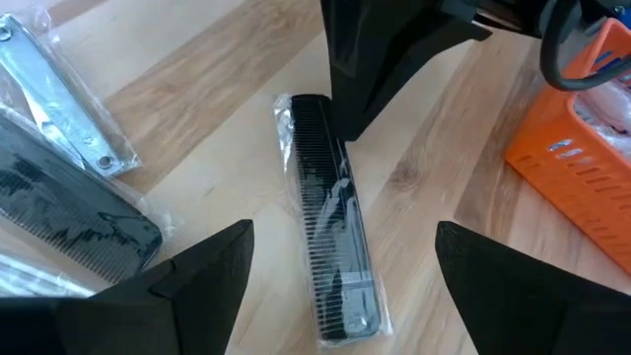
Give me the side offset to the wrapped comb at (74, 227), measured from the fingertips.
(A) right by 10 centimetres
(B) left by 10 centimetres
B
